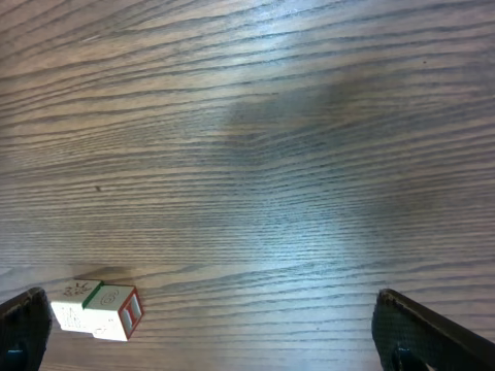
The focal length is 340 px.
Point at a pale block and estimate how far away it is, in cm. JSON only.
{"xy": [75, 293], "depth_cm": 27.0}
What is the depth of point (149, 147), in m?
0.22
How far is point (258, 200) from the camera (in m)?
0.21
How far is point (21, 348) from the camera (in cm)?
8.2
